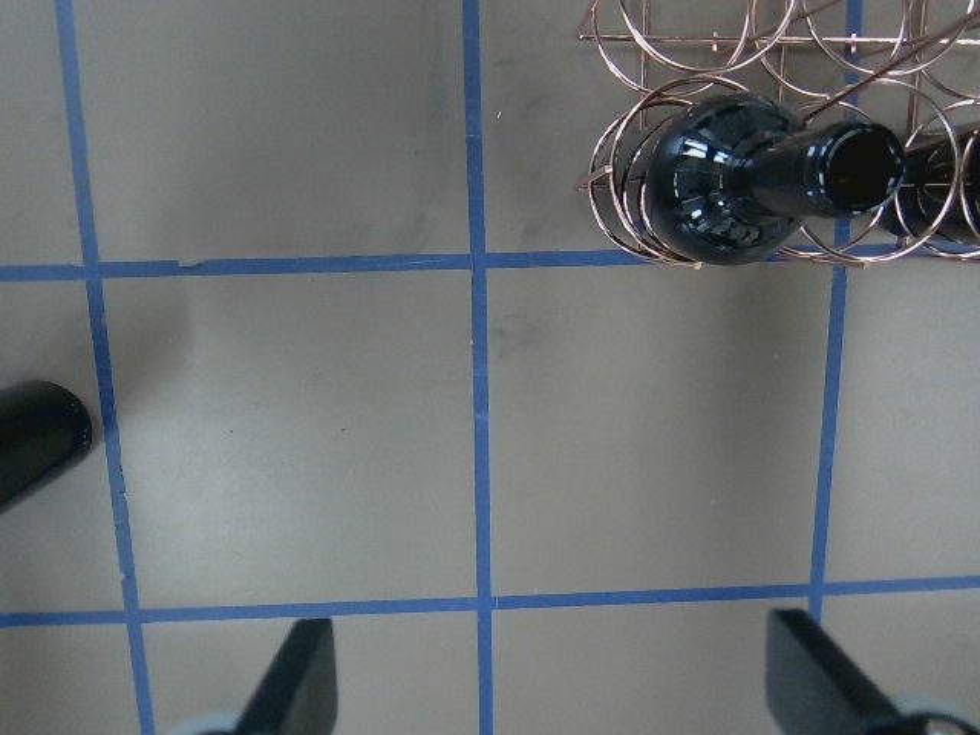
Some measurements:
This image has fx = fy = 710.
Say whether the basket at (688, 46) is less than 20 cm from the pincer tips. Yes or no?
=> No
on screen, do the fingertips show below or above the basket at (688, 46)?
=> Below
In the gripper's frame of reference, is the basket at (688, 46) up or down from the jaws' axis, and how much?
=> Up: 22.9 cm
